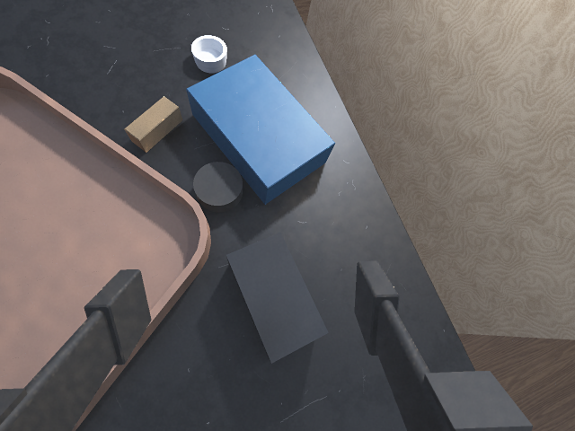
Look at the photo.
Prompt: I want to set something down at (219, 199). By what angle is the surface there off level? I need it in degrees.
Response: 0

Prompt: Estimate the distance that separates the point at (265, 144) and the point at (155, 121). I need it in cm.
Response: 12

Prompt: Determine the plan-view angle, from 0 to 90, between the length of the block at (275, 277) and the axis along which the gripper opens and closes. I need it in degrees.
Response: 67

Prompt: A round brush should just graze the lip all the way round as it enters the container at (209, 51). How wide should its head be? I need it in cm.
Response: 3

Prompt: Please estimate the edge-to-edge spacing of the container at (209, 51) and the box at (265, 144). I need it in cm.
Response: 3

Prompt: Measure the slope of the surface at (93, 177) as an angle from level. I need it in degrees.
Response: 0

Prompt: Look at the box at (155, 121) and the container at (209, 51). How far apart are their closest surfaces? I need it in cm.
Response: 7

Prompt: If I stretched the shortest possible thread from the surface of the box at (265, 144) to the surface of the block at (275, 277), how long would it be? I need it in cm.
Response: 4

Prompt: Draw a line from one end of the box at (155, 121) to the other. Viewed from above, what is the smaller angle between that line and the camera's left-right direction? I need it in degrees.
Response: 53

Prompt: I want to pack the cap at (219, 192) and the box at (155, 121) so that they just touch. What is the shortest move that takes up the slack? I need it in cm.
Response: 6

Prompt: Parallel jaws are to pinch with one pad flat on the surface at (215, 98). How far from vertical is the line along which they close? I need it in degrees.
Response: 0

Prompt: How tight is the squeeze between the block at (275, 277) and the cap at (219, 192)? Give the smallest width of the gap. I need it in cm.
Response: 5

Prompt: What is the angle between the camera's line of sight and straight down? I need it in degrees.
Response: 20

